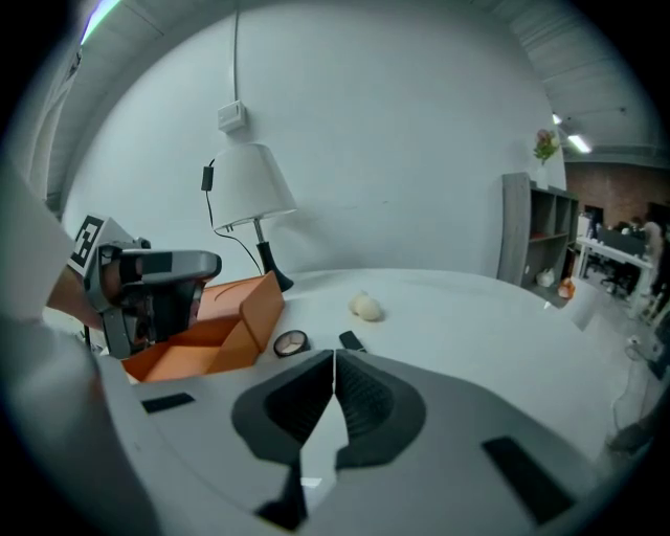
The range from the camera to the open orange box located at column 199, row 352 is 8.0in.
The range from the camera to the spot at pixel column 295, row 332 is 8.6in.
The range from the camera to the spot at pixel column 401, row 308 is 10.1in.
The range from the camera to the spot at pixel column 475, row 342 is 6.1in.
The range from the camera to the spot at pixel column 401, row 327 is 8.5in.
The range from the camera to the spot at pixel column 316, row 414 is 3.1in.
